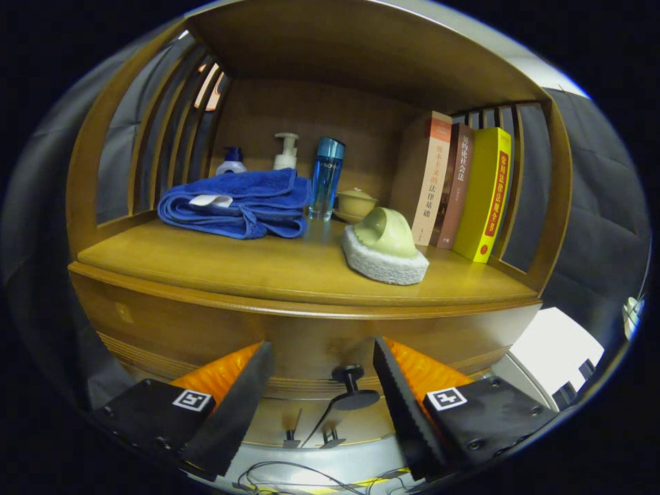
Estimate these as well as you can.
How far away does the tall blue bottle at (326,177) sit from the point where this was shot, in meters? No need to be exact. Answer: Approx. 0.45m.
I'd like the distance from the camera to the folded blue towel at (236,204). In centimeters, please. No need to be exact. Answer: Approx. 25cm.
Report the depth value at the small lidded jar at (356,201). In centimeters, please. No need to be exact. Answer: Approx. 45cm.
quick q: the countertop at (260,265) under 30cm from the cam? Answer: Yes.
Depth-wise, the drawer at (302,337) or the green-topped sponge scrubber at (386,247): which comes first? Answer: The drawer.
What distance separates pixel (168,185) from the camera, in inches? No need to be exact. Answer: Approx. 12in.
